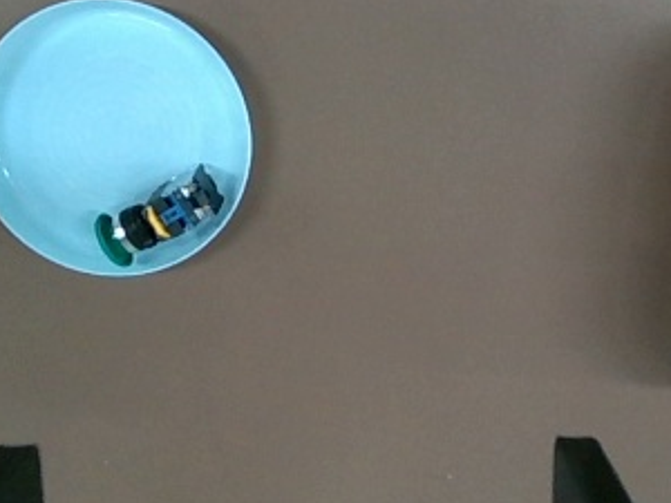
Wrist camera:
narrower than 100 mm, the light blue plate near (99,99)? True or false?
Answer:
false
